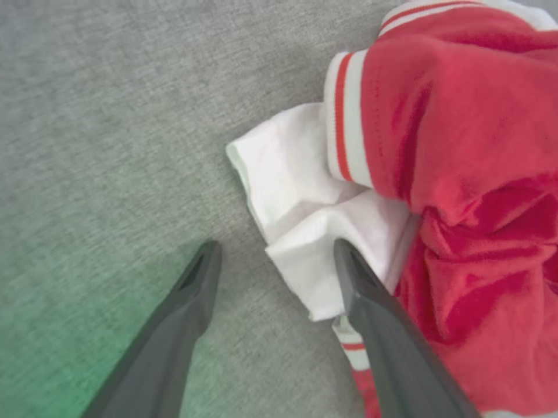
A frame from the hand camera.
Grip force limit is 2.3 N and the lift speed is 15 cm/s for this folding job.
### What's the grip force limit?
2.3 N

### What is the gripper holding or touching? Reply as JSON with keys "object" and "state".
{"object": "white part of the red and white cloth", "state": "at or touching one finger, not clearly gripped"}

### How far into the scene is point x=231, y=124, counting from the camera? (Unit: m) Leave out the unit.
0.109

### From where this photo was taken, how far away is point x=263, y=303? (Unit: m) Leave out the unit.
0.116

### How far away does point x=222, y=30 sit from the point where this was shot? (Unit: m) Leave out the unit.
0.107

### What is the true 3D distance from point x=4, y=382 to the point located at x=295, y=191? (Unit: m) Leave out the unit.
0.112

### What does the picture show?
A gripper's two dark fingers are over a grey surface, beside a crumpled red garment with white parts and striped trim.

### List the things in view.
red and white cloth, grey surface, two dark gripper fingers

